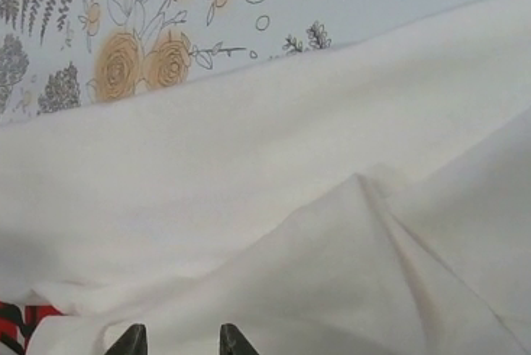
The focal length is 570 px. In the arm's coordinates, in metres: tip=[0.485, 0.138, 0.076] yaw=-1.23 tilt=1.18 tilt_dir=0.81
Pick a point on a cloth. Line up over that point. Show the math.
Cloth: at (413, 216)
Where the gripper would land: (290, 333)
Gap right in the image ≈ 0.038 m
Gap up in the image ≈ 0.033 m
Image right, in the arm's axes = (cos(yaw), sin(yaw)) = (cos(-1.23), sin(-1.23)) = (0.334, -0.942)
Image up, in the arm's axes = (-sin(yaw), cos(yaw)) = (0.942, 0.334)
Move = gap right × image right + gap up × image up = 0.038 × (0.334, -0.942) + 0.033 × (0.942, 0.334) = (0.044, -0.025) m
New position = tip + move = (0.485, 0.138) + (0.044, -0.025) = (0.529, 0.113) m
Length of the move = √(0.044² + (-0.025)²) = 0.051 m
Lined up already (within 0.02 m)? 0.051 ≥ 0.02, so no
